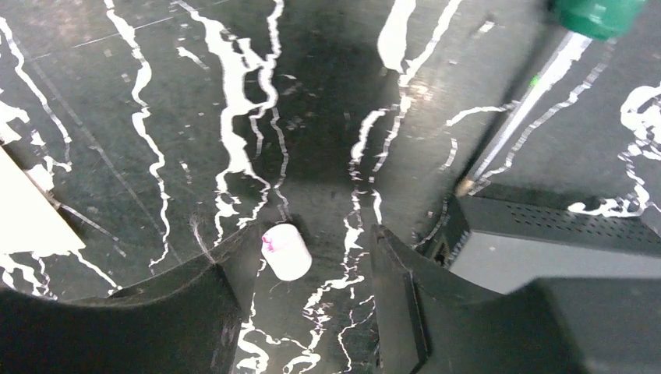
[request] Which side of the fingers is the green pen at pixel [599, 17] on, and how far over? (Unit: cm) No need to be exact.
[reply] It comes to 8 cm to the right.
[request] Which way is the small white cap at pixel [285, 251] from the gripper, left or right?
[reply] The answer is left.
